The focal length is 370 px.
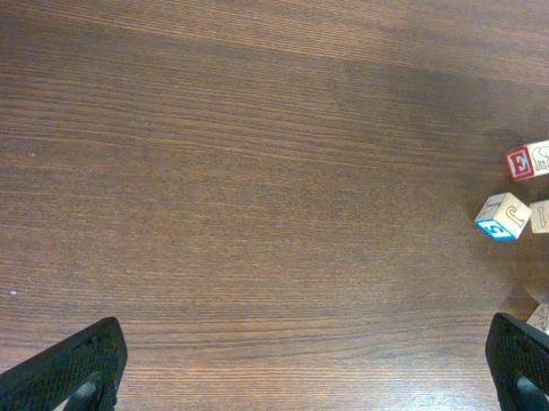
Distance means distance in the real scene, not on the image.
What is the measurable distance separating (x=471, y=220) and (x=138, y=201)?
0.986 feet

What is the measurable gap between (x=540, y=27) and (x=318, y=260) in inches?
14.03

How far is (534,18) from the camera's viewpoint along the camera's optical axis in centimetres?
38.0

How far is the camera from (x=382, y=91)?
350 millimetres

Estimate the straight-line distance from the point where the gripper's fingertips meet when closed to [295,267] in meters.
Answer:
0.225

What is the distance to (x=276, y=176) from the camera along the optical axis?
0.329 m

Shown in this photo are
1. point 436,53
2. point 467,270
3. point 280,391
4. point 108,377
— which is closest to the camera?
point 108,377

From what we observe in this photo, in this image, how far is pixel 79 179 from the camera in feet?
1.033

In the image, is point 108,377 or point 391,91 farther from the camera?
point 391,91

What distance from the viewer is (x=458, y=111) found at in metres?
0.355

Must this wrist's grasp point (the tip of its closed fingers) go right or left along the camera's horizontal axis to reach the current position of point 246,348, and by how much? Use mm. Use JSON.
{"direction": "left", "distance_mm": 30}

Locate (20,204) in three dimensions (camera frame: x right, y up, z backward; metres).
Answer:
(-0.198, 0.000, -0.308)

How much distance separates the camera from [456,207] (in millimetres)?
339

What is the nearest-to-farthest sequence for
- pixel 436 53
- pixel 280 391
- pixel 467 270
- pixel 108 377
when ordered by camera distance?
pixel 108 377, pixel 280 391, pixel 467 270, pixel 436 53

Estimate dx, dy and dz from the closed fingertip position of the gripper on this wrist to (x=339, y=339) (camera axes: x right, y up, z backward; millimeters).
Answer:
(47, -81, -218)

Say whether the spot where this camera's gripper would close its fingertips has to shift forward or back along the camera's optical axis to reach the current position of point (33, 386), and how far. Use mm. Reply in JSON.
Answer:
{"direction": "back", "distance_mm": 26}

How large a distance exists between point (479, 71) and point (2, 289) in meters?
0.467

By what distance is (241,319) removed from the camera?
0.309 meters

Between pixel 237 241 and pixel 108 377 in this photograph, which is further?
pixel 237 241

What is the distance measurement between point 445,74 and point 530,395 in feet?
1.154

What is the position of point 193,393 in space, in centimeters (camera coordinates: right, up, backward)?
(-6.3, -14.8, -29.7)

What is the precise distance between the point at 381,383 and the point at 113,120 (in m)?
0.319

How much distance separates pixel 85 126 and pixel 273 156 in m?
0.158

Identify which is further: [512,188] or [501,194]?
[512,188]

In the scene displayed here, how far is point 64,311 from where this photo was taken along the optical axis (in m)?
0.299

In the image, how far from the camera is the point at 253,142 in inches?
13.06

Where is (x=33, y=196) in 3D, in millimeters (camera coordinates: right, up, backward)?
(-189, 7, -310)
